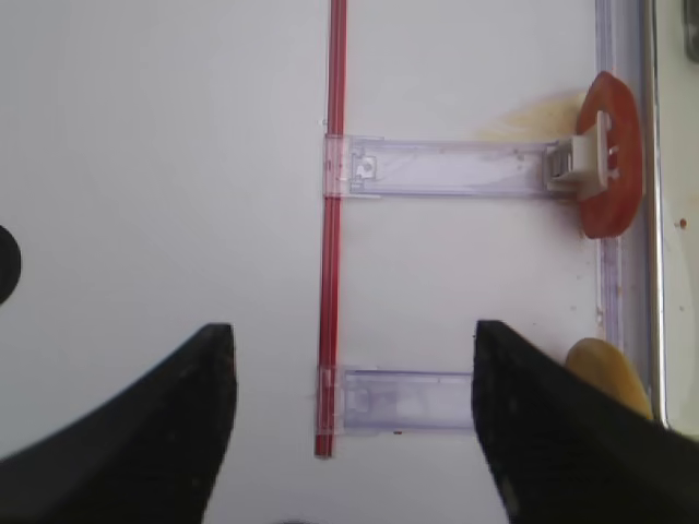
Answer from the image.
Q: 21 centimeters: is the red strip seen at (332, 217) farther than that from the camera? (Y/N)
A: Y
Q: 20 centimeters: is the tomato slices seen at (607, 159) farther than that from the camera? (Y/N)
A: Y
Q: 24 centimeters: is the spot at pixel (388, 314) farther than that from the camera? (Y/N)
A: Y
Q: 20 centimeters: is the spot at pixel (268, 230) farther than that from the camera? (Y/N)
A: Y
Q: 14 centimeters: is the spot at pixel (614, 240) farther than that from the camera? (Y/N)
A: Y
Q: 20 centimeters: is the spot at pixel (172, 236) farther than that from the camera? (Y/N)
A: Y
